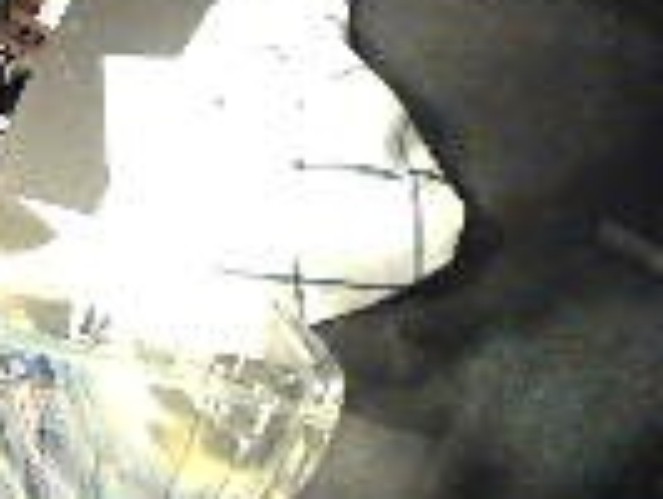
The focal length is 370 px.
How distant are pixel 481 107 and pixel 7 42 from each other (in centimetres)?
157.7

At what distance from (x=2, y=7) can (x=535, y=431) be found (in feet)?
5.227

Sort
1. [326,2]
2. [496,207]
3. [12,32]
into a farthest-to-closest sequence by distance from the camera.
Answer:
[12,32]
[326,2]
[496,207]

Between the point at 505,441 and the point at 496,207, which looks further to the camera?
the point at 496,207

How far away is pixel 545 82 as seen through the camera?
0.182m

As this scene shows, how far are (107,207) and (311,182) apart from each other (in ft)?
0.682

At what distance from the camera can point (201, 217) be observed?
0.660 ft

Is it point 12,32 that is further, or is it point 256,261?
point 12,32

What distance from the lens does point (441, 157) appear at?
0.199 meters

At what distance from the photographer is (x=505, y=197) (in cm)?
18.2

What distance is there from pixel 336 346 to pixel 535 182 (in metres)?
0.131

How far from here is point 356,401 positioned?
191 millimetres

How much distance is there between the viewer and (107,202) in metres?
0.280

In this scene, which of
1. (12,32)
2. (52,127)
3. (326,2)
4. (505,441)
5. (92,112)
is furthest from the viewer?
(12,32)

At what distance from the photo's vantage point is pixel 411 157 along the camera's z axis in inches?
6.91

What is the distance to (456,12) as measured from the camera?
0.209m

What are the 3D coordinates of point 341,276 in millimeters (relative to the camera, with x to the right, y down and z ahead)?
(5, 12, 171)

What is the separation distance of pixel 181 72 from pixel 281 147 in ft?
0.518

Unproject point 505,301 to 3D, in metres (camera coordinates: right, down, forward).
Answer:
(0.083, 0.025, 0.174)

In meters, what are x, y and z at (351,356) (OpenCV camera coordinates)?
(0.012, 0.057, 0.198)

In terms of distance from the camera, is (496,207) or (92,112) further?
(92,112)

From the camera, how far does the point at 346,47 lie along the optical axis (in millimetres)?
188

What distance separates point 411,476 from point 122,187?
0.290m
